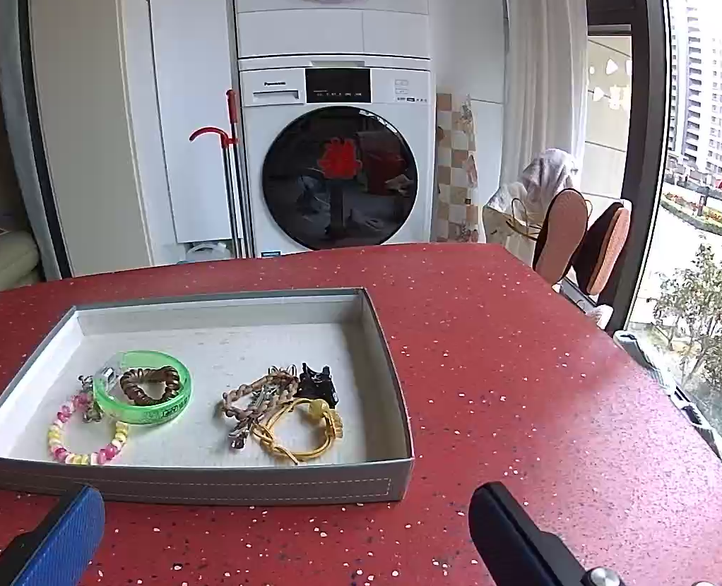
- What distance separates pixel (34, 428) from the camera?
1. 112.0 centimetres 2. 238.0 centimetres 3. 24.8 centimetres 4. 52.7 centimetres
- 3.
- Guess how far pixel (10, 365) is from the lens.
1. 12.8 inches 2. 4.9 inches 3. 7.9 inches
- 1.
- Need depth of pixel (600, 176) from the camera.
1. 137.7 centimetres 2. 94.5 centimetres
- 1.
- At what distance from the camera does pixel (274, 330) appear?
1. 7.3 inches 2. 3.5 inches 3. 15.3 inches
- 3.
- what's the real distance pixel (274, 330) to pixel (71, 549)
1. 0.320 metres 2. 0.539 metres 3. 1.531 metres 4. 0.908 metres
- 1.
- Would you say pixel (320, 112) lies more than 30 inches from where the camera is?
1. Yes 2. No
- 1.
